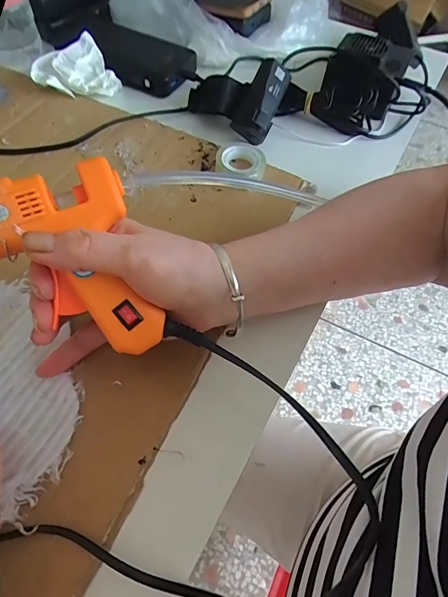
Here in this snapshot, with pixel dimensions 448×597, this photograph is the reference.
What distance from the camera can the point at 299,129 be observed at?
41.2cm

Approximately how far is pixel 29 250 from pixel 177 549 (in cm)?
18.0

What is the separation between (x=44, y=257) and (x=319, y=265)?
0.544ft

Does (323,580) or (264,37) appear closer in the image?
(323,580)

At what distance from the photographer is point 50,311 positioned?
0.723ft

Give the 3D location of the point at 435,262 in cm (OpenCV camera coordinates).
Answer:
(14.9, -2.5, 27.9)

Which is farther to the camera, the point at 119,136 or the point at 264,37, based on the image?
the point at 264,37

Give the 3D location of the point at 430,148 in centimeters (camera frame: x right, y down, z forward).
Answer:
(87.0, -63.5, 166.5)

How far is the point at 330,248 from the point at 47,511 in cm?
23.1

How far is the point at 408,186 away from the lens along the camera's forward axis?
0.893ft

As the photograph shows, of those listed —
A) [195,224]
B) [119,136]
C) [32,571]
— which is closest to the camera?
[32,571]

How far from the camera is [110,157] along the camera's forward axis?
1.237ft

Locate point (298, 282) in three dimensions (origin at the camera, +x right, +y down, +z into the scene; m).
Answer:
(0.049, -0.010, 0.258)

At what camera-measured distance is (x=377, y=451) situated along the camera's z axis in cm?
42.6

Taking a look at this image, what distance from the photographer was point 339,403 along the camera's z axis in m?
1.057

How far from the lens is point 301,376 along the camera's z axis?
1091 millimetres

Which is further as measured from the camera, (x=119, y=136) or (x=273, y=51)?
(x=273, y=51)

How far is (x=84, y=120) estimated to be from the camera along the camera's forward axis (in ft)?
1.340

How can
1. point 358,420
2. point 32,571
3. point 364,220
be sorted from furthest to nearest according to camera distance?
point 358,420
point 364,220
point 32,571

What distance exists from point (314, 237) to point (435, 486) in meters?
0.156

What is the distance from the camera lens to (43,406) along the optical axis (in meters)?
0.247

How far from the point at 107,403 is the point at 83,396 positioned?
0.63 inches

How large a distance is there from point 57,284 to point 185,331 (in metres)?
0.078
